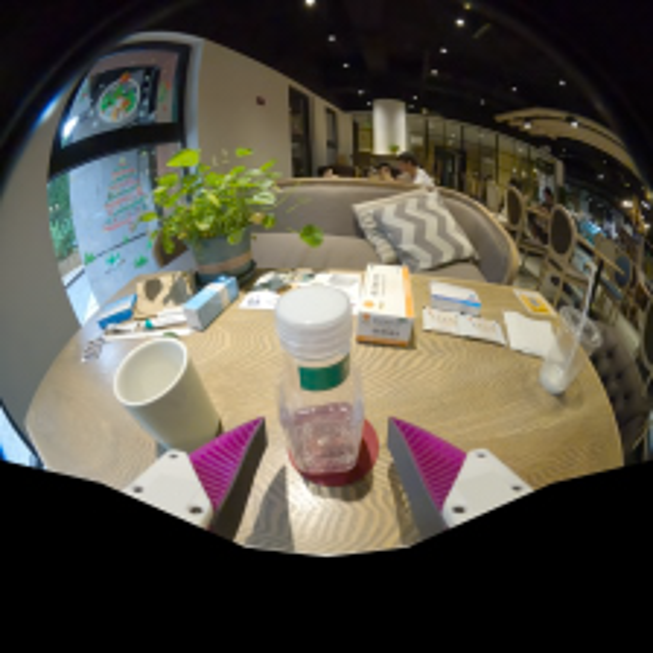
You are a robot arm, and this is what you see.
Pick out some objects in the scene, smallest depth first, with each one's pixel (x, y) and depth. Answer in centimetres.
clear plastic bottle: [322, 400], 14.2 cm
red round coaster: [368, 453], 22.0 cm
white cup: [158, 383], 22.6 cm
orange and white box: [386, 307], 33.0 cm
white paper napkin: [529, 336], 34.3 cm
potted green plant: [211, 211], 37.6 cm
light blue box: [214, 298], 39.9 cm
light blue box: [120, 310], 40.3 cm
gray chevron pillow: [424, 234], 102.8 cm
gray chevron pillow: [365, 211], 119.3 cm
gray sofa: [330, 202], 129.3 cm
wooden chair: [517, 220], 192.6 cm

